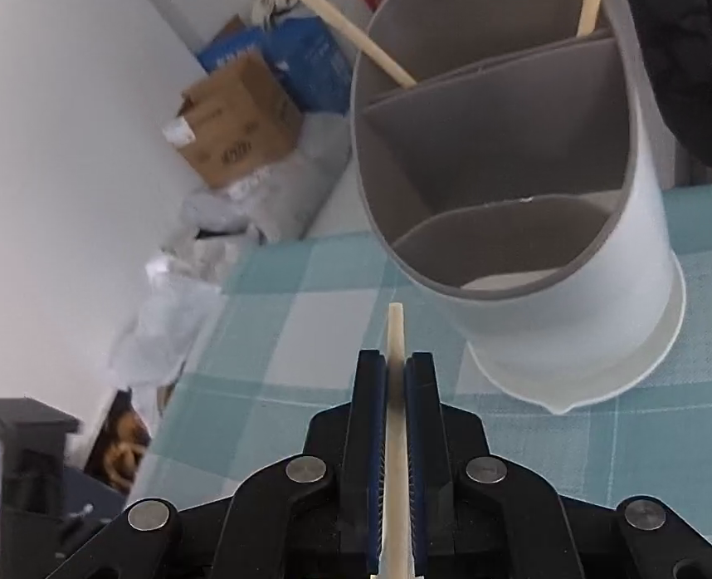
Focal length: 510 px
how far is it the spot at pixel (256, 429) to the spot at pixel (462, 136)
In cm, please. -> 21.9 cm
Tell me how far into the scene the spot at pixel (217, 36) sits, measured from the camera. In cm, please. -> 131.2 cm
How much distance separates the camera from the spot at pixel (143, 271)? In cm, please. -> 114.3 cm
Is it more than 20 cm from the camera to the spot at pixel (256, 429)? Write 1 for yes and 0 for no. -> 1
